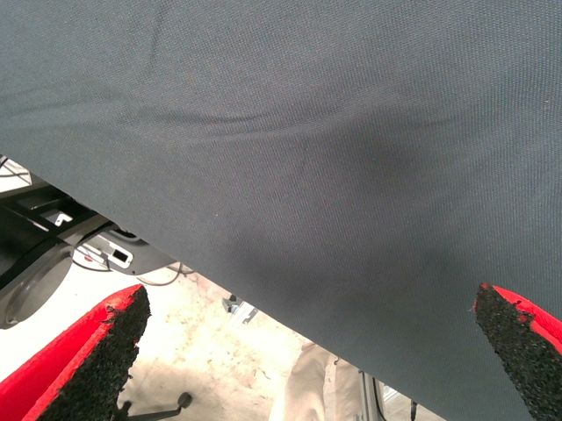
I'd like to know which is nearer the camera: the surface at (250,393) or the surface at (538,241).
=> surface at (538,241)
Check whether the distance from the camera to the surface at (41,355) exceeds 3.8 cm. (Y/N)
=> Y
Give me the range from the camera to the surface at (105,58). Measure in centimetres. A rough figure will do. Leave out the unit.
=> 14
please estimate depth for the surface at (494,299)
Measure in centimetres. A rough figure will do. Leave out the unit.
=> 9
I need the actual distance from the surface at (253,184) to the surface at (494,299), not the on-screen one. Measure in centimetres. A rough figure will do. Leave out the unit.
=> 11
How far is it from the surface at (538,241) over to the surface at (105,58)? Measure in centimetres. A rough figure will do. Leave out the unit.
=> 21
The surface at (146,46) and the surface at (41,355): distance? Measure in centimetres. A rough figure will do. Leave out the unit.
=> 12
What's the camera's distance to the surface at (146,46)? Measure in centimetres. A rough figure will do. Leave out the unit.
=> 14
